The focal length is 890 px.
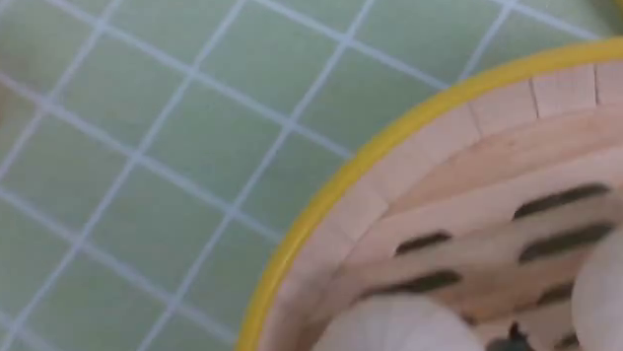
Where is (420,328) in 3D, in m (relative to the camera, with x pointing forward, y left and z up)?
(0.243, -0.030, -0.042)

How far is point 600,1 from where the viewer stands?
0.314 metres

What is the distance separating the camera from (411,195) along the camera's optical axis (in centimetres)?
27.8

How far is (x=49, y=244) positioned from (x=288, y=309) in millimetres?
155

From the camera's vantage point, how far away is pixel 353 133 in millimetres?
339

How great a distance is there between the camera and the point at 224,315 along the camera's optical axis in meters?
0.338

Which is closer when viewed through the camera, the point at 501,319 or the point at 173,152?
the point at 501,319

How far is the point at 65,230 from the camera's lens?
0.381 meters

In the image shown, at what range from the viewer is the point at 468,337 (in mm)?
247

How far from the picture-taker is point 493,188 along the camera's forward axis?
0.911 ft

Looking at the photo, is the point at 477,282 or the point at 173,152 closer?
the point at 477,282

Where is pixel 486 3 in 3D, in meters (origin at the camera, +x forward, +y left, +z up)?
(0.332, -0.066, 0.065)

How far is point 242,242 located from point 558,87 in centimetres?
14.4

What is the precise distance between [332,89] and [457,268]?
104 millimetres

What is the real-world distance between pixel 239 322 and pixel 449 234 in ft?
0.319

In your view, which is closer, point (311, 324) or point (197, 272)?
point (311, 324)

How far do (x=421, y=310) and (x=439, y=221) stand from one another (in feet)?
0.132

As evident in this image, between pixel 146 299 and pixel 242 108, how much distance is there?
0.275ft

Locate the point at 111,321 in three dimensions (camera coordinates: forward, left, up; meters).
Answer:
(0.358, 0.078, -0.057)

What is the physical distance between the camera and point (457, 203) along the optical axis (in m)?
0.280

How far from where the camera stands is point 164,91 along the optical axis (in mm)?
383
